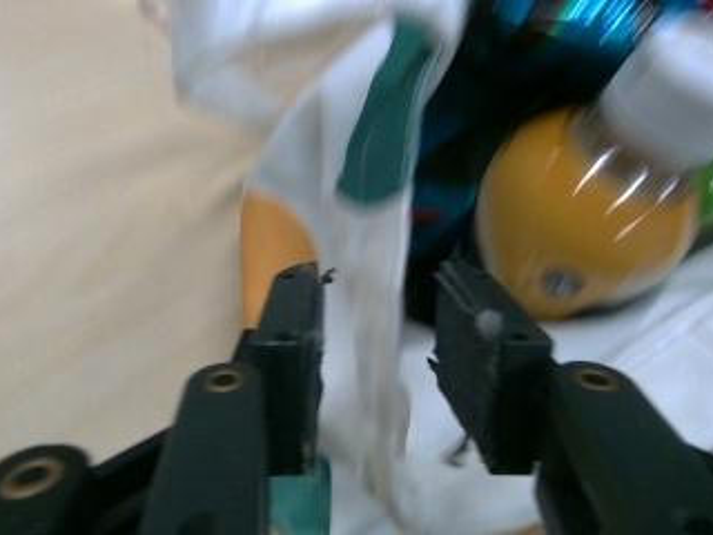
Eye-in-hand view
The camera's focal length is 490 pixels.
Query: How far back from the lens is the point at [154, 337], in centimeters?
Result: Roughly 21.7 centimetres from the viewpoint.
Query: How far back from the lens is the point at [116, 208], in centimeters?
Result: Roughly 24.9 centimetres from the viewpoint.
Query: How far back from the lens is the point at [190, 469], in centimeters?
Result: Roughly 5.3 centimetres from the viewpoint.
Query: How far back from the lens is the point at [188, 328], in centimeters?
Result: Roughly 22.4 centimetres from the viewpoint.
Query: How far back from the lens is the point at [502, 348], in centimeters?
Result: Roughly 7.4 centimetres from the viewpoint.
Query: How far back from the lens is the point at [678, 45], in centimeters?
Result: Roughly 10.9 centimetres from the viewpoint.
